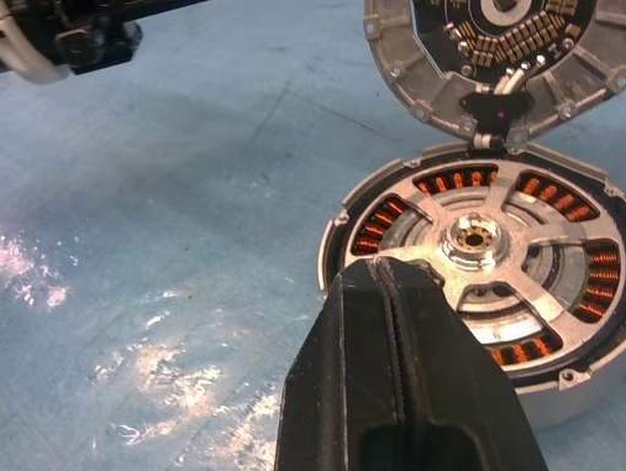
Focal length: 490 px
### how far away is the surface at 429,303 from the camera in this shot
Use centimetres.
8.0 cm

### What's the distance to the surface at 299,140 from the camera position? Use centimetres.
24.7 cm

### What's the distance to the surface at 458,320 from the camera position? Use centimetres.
7.9 cm

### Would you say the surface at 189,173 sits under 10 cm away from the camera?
nope

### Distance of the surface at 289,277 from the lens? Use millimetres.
191 mm

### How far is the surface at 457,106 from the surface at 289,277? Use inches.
3.5 in

